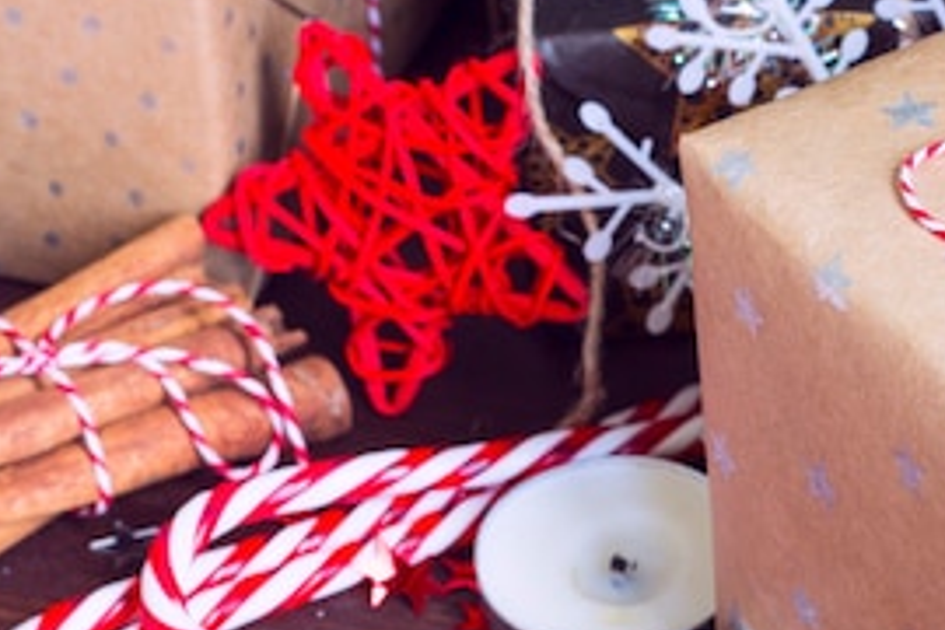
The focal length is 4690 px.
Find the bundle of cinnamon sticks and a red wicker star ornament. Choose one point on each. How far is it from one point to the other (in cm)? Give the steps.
Bundle of cinnamon sticks: at (8, 442), depth ≈ 78.4 cm
Red wicker star ornament: at (400, 211), depth ≈ 79.9 cm
Offset across the image ≈ 7.5 cm
Depth offset = 79.9 - 78.4 = 1.5 cm
Total distance = sqrt(offset across the image^2 + depth offset^2) = sqrt(7.5^2 + 1.5^2) = 7.6 cm
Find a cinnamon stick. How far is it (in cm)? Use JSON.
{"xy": [75, 477], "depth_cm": 78.7}
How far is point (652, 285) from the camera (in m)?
0.807
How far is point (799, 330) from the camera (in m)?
0.697
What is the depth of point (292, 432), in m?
0.801
